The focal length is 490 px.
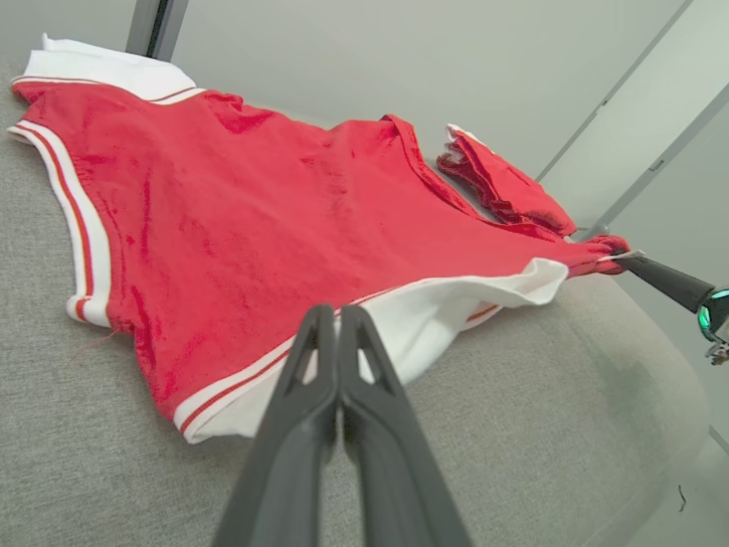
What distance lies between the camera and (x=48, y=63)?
0.335 meters

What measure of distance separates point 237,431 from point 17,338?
0.099 metres

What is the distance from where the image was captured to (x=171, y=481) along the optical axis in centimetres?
18.8

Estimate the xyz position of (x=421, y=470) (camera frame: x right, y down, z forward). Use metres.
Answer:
(0.008, 0.027, 0.067)

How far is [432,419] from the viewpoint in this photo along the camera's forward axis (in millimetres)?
287

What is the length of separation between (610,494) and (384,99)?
803 millimetres

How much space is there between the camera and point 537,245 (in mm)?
490

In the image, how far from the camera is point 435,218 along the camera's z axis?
45.8 centimetres

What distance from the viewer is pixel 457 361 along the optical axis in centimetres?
33.3

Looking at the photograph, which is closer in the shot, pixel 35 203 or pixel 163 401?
pixel 163 401

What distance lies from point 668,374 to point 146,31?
2.641ft

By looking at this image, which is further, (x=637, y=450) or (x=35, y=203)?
(x=637, y=450)

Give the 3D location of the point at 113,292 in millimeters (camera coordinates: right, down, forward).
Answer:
(-117, 9, 222)

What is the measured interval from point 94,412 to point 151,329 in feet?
0.134

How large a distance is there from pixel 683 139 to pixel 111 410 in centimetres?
145.6

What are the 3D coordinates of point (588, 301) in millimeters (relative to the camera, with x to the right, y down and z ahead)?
(245, 31, 543)

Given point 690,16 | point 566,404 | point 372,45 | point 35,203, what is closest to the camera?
point 35,203

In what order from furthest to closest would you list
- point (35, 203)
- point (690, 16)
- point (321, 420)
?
1. point (690, 16)
2. point (35, 203)
3. point (321, 420)

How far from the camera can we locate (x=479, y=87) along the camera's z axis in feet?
3.450

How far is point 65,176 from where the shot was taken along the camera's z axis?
10.26 inches

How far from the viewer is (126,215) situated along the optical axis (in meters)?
0.259

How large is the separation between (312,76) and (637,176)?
93.6cm

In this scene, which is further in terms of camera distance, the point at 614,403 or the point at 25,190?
the point at 614,403
